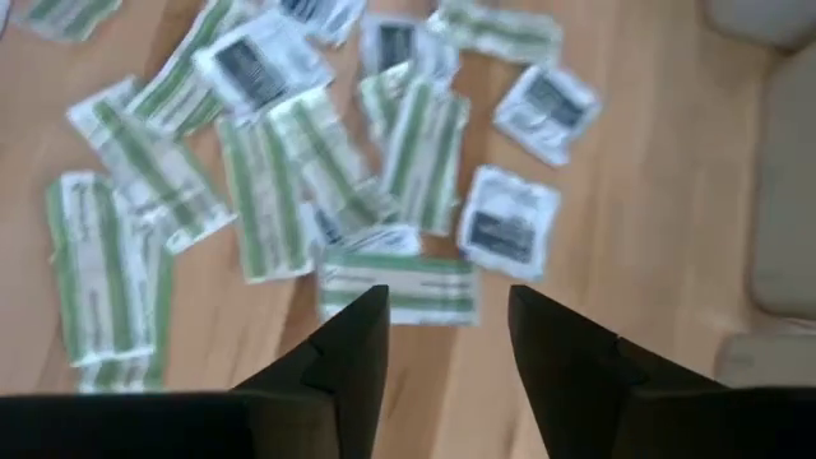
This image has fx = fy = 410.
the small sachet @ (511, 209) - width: 5.3 cm
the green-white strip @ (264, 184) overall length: 8.1 cm
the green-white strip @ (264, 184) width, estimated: 3.3 cm
